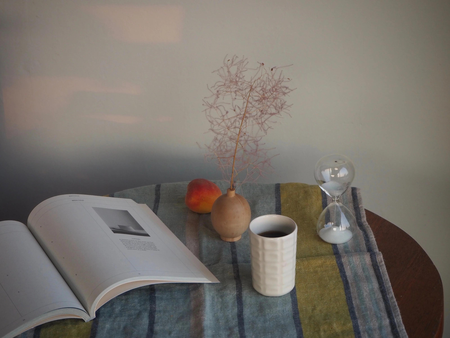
Planning a pinch grasp on the round wooden vase at pixel (231, 216): how wide is it? Answer in millimeters. -> 62 mm
Verify: width of the white ceramic cup > 33 mm? -> yep
how wide would u say the book page at pixel (109, 244) is
Answer in millimeters. -> 177 mm
How much is the width of the peach? Answer in millimeters. -> 60 mm
How much length does the white ceramic cup have? Answer in millimeters. -> 110 mm
In the real world, how long is the hourglass? Answer in millimeters. -> 141 mm
I'd like the distance from the camera to the round wooden vase at pixel (231, 216). Answer in millimeters. -> 863 mm
Figure out whether the white ceramic cup or the peach is nearer the camera. -> the white ceramic cup
